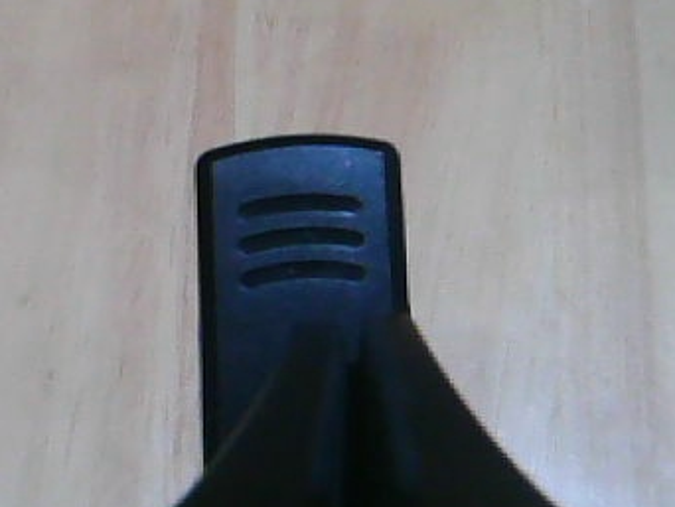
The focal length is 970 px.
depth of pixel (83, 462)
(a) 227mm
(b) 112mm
a
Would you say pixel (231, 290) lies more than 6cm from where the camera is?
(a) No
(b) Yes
b
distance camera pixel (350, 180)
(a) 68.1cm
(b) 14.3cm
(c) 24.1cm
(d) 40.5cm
b
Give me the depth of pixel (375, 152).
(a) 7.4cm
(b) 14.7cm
b
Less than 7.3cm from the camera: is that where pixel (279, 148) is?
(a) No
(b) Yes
a
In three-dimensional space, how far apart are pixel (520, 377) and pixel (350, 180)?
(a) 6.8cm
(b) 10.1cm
b
